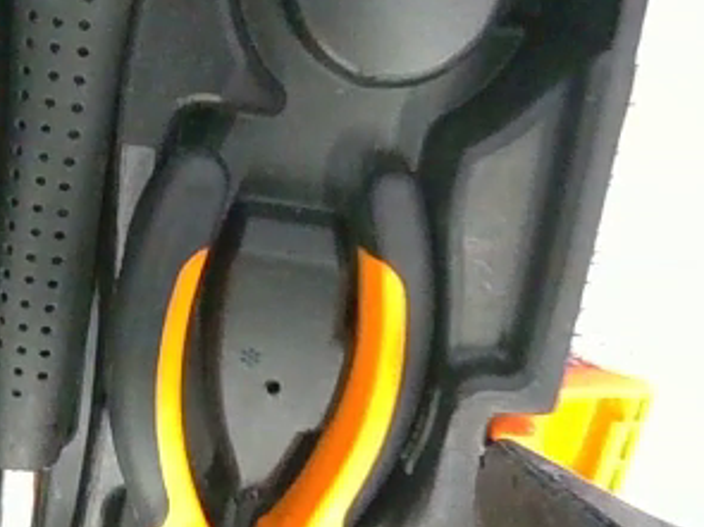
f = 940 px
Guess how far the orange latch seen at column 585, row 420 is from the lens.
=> about 0.205 m
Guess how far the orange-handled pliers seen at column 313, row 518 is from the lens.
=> about 0.174 m
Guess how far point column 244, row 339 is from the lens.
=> about 0.170 m
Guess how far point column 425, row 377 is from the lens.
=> about 0.176 m
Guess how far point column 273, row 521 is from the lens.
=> about 0.179 m
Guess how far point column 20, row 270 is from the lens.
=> about 0.160 m
